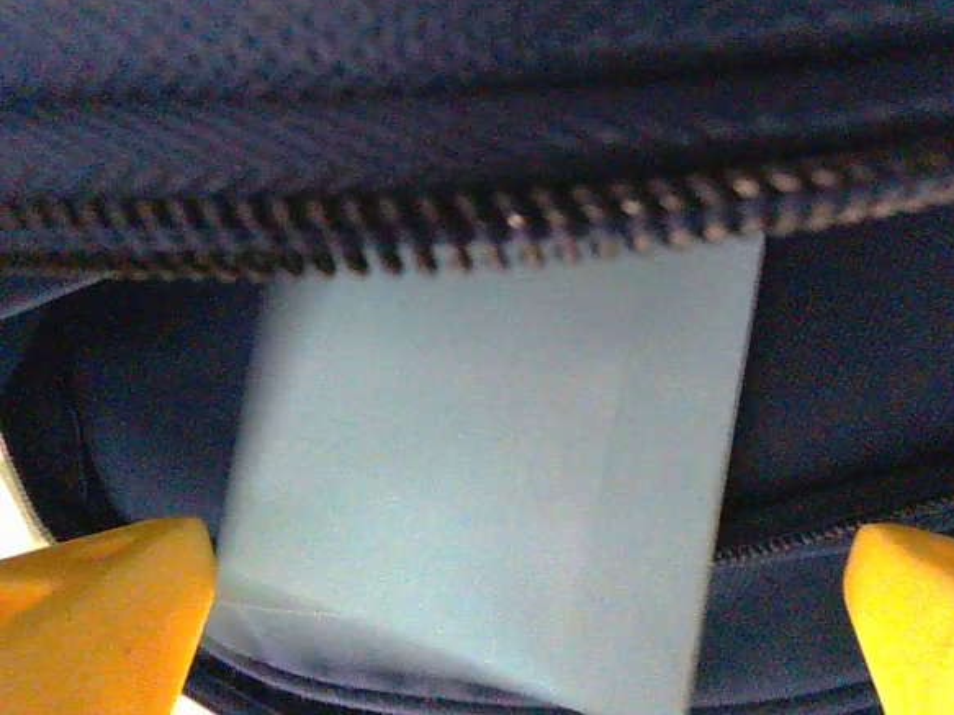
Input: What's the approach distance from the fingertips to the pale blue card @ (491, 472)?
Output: 1.0 centimeters
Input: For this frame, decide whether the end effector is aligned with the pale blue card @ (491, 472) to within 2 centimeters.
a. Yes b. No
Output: a
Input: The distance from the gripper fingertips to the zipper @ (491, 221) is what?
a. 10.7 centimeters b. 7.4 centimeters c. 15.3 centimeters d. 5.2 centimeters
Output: d
